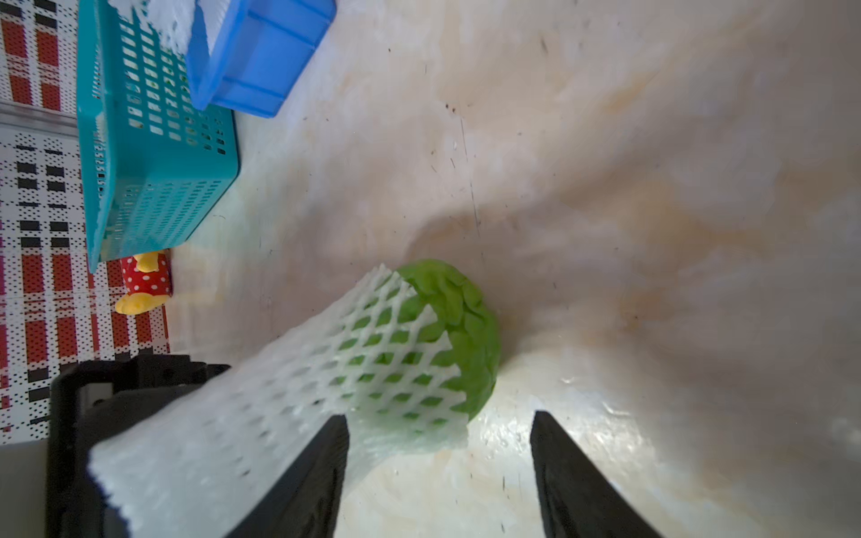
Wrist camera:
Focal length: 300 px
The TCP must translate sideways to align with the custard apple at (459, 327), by 1.0 cm right.
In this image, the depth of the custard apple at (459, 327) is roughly 12.2 cm.
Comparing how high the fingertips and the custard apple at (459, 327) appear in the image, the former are lower.
